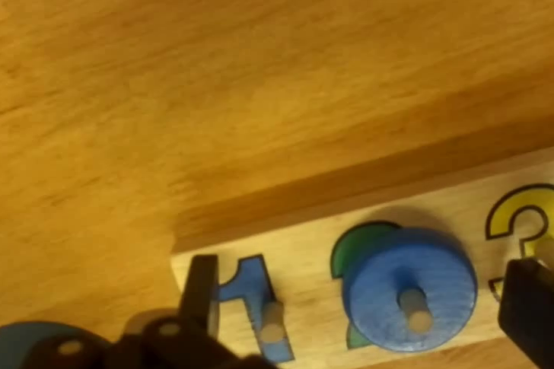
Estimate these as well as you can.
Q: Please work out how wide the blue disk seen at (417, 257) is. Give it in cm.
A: 3.8cm
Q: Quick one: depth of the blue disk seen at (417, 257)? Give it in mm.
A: 156mm
